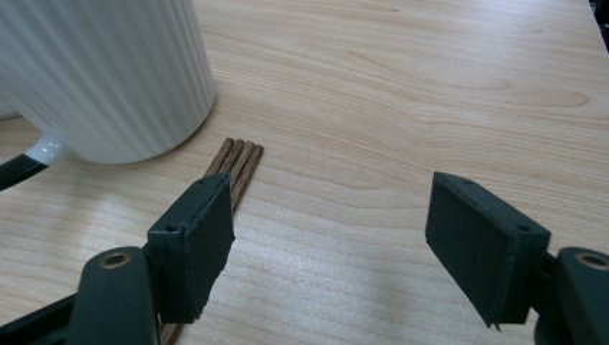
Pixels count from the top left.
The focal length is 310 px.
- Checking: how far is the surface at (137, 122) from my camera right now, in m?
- 0.131 meters from the camera.
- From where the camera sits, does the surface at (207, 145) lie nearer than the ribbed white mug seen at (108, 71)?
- no
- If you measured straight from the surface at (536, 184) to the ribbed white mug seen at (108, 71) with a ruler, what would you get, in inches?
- It's about 7.5 inches.
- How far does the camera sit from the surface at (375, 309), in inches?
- Approximately 4.7 inches.
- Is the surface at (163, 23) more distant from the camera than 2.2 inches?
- yes
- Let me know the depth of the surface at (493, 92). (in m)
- Around 0.182 meters.
